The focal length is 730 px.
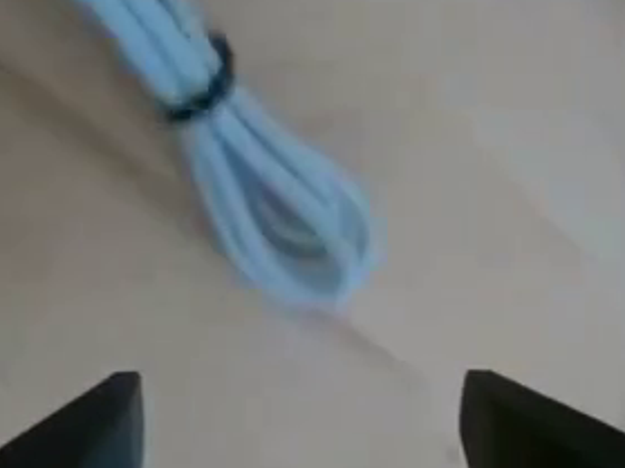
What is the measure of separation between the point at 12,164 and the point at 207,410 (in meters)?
0.070

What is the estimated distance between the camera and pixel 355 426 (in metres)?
0.181

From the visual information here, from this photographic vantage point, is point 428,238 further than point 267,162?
Yes

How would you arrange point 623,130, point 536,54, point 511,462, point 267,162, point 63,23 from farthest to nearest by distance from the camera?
point 623,130 → point 536,54 → point 267,162 → point 63,23 → point 511,462

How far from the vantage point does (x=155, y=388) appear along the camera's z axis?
0.149 metres

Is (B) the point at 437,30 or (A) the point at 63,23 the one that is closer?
(A) the point at 63,23

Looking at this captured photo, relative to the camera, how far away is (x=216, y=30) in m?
0.128

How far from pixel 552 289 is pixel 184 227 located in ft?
0.341

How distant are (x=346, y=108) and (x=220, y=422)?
7.4 centimetres

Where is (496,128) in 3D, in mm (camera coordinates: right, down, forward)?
(40, -23, 166)

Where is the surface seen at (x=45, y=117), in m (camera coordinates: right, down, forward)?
(-0.045, -0.020, 0.120)

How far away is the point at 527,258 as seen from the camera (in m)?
0.186

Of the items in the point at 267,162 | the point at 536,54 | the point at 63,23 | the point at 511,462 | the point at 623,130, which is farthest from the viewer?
the point at 623,130

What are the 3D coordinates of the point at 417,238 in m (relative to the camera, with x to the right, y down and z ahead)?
(0.023, 0.001, 0.168)

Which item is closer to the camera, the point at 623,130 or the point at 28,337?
the point at 28,337

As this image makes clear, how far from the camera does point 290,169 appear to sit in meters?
0.143

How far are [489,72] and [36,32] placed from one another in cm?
9.3

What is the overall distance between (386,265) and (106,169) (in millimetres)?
68

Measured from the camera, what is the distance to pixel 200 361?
15.2 cm

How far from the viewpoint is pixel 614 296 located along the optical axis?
208 mm

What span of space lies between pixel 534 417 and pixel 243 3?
8.4 cm

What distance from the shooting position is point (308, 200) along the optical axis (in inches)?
5.76

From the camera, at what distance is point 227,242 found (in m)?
0.145
